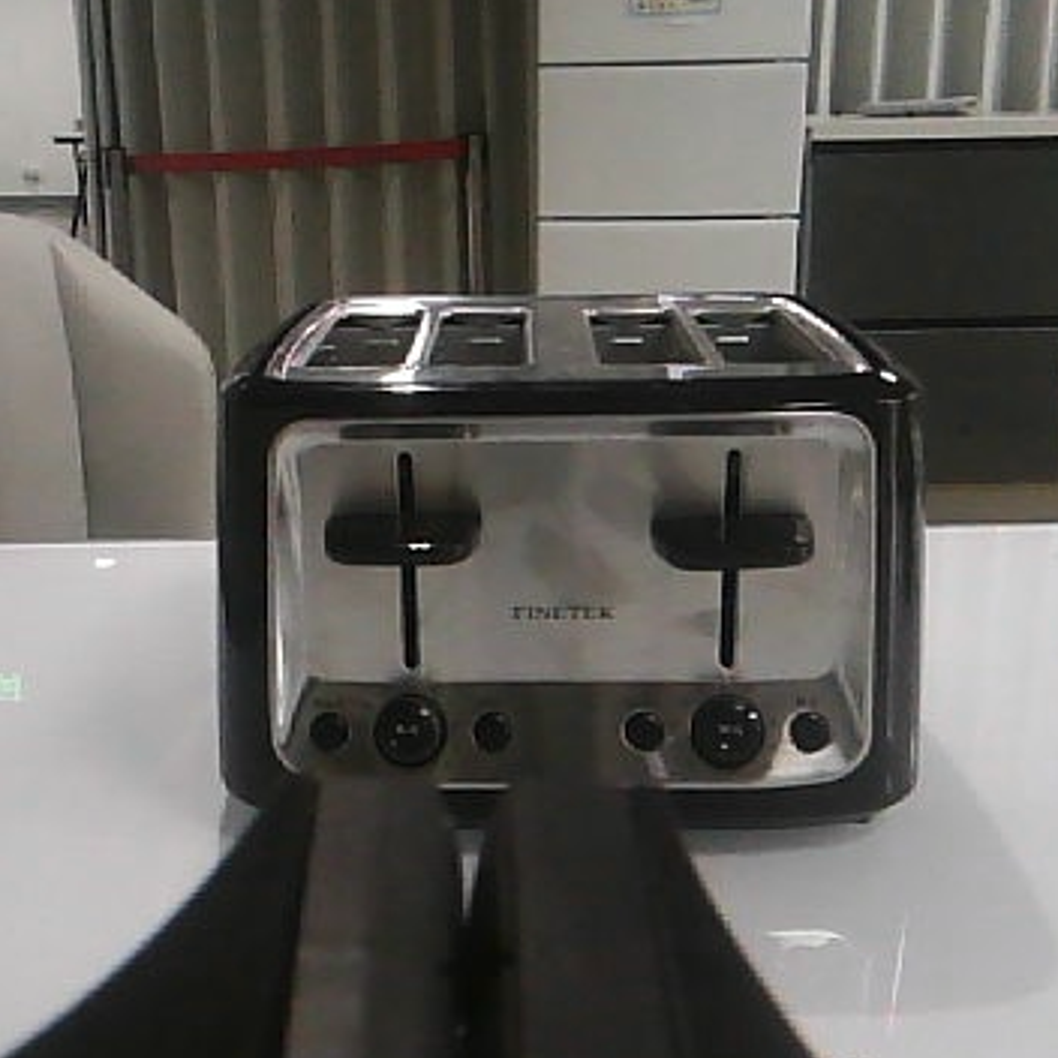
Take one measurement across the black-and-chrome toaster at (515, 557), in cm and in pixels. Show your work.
Physical span ~ 24.8 cm
Opposite edges: (220, 557), (918, 557)
Span in pixels = 918 - 220 = 698 px
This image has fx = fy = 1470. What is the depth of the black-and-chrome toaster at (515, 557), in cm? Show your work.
Depth = focal length * physical span / span in pixels = 1470 * 24.8 / 698 = 52.2 cm
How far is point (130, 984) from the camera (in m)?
0.085
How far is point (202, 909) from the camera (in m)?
0.095
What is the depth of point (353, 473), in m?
0.522
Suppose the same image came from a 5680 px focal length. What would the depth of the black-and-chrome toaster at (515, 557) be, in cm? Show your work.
Depth = focal length * physical span / span in pixels = 5680 * 24.8 / 698 = 201.8 cm
